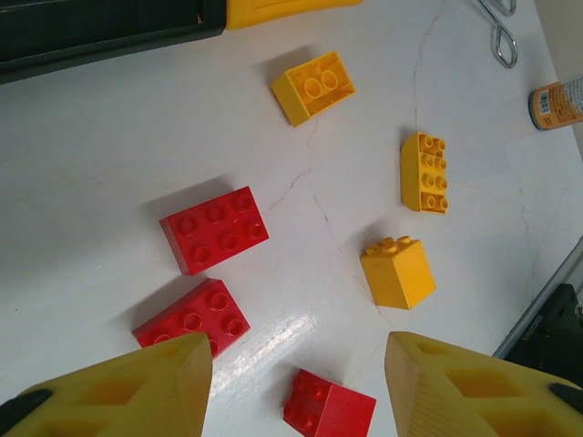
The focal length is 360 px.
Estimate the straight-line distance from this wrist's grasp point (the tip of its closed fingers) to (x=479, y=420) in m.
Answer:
0.048

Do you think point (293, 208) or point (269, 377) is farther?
point (293, 208)

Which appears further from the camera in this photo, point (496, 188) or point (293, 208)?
point (496, 188)

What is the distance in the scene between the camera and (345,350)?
9.65 inches

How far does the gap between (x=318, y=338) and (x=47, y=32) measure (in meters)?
0.211

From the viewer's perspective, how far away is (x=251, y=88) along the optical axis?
22.7 cm

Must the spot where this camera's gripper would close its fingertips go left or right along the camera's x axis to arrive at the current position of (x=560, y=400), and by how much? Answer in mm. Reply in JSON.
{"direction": "right", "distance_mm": 43}

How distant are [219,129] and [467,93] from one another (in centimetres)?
27.2

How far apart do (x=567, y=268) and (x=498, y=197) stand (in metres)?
0.167

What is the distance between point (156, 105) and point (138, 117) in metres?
0.012

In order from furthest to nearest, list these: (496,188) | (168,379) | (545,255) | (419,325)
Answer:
(545,255) → (496,188) → (419,325) → (168,379)

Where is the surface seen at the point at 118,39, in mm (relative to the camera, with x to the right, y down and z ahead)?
(-77, -79, 157)

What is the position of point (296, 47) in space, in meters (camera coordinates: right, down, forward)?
(0.003, -0.119, 0.249)

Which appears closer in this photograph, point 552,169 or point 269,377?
point 269,377

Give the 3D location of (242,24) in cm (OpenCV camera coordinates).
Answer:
(-2.7, -10.6, 19.4)

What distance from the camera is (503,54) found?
40.3 cm

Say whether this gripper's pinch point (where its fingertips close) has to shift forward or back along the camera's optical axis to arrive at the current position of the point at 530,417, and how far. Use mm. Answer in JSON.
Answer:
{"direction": "back", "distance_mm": 36}

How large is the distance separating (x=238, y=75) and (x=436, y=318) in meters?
0.244

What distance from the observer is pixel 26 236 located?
0.159 meters

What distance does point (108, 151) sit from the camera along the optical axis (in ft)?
0.589

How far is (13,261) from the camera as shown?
0.509 ft

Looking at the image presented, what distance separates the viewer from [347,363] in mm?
244

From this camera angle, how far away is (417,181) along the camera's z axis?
0.273 m

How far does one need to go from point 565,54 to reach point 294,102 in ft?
1.570

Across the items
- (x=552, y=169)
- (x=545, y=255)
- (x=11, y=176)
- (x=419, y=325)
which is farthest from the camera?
(x=552, y=169)

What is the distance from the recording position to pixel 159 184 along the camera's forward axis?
0.191m

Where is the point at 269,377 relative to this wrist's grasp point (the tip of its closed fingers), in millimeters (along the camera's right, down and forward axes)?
(-15, 60, 120)
